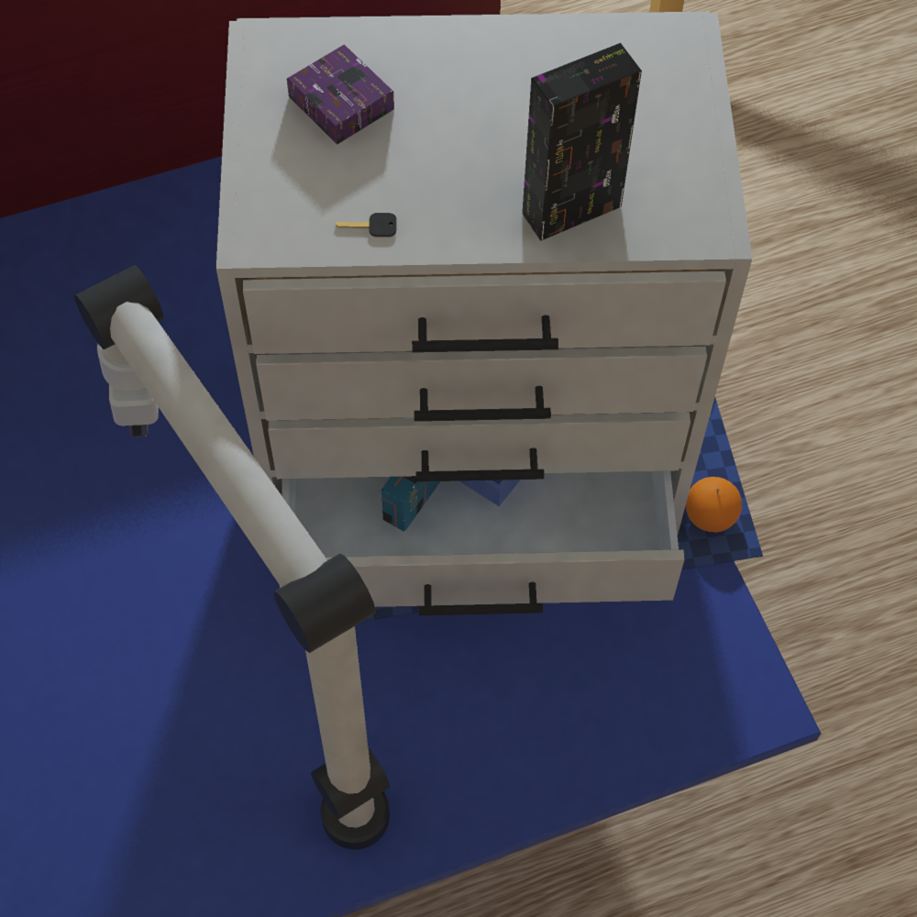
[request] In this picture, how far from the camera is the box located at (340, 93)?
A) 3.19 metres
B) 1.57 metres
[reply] B) 1.57 metres
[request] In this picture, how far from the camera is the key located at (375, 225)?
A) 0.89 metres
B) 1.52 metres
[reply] B) 1.52 metres
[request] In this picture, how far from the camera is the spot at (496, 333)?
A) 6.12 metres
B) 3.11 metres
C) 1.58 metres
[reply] C) 1.58 metres
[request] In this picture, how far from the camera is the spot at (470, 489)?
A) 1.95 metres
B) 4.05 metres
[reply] A) 1.95 metres
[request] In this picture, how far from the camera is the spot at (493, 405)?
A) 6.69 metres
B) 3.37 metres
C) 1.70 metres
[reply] C) 1.70 metres
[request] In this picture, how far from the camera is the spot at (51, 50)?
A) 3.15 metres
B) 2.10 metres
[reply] B) 2.10 metres
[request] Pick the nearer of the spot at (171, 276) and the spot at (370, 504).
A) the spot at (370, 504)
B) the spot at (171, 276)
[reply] A) the spot at (370, 504)
